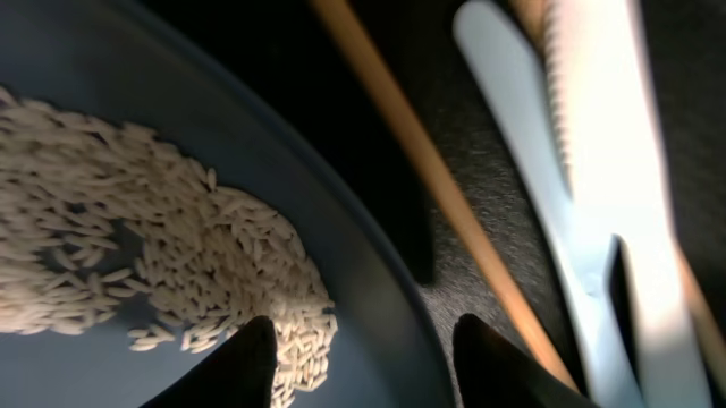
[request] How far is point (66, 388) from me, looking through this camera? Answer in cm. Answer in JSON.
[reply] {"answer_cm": 9.7}
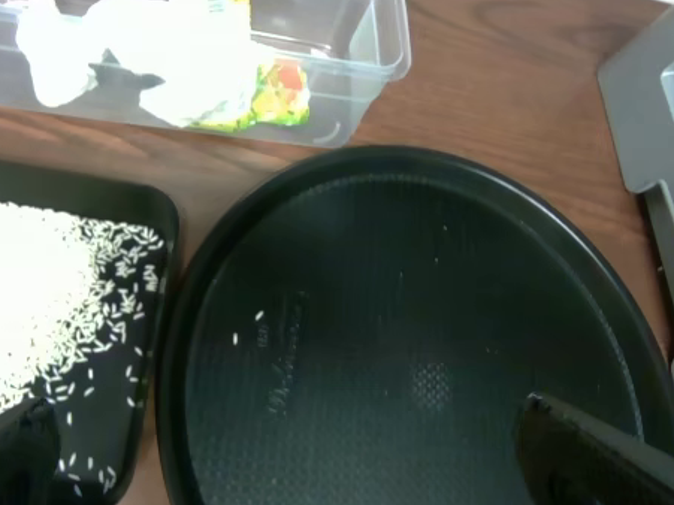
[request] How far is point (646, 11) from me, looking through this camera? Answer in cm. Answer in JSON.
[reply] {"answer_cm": 61.1}
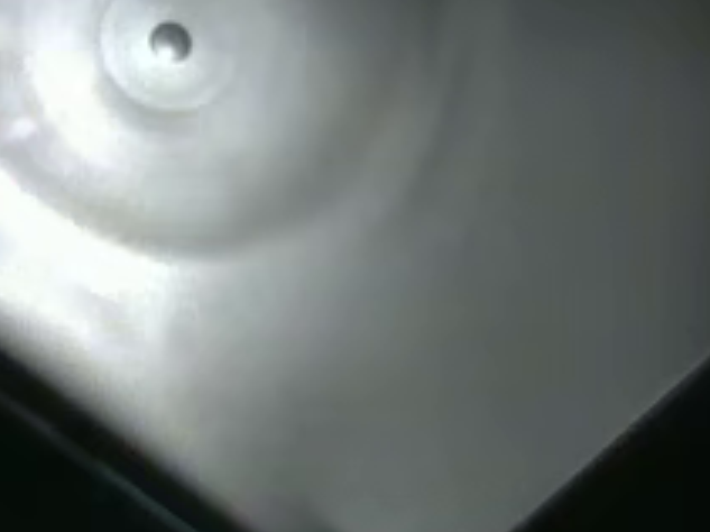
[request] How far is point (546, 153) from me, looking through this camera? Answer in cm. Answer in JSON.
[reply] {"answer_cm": 21.5}
